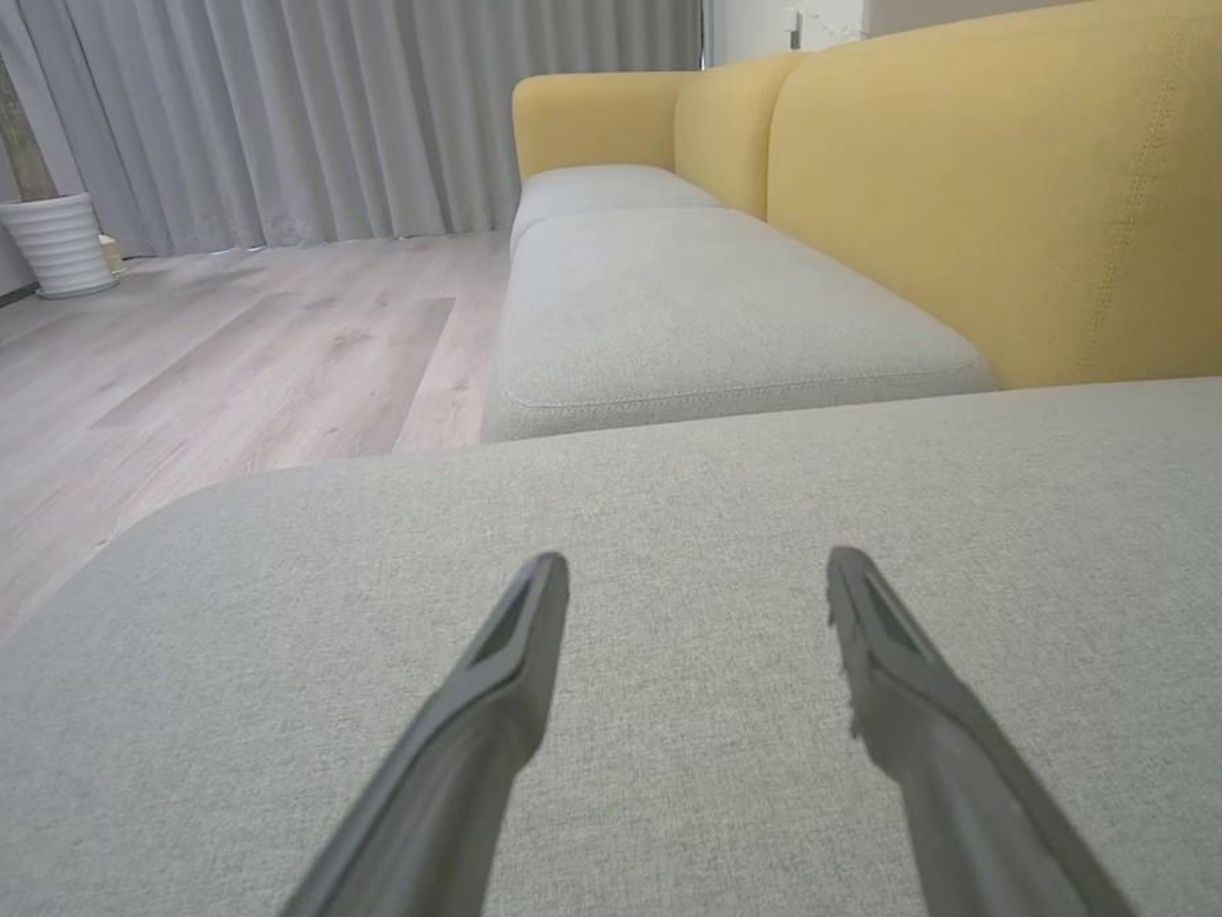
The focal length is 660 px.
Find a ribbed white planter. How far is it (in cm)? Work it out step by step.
Position in the image: (50, 224)
Edges: (24, 255), (97, 231)
Span in the image = √((97 - 24)² + (255 - 231)²) = 77 px
Physical span ≈ 28.1 cm
Depth = focal length · physical span / span in the image = 660 · 28.1 / 77 = 240.9 cm
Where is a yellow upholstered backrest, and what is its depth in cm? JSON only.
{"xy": [1085, 166], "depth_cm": 62.5}
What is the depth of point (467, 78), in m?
3.150
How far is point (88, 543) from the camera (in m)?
1.050
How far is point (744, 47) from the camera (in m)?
2.570
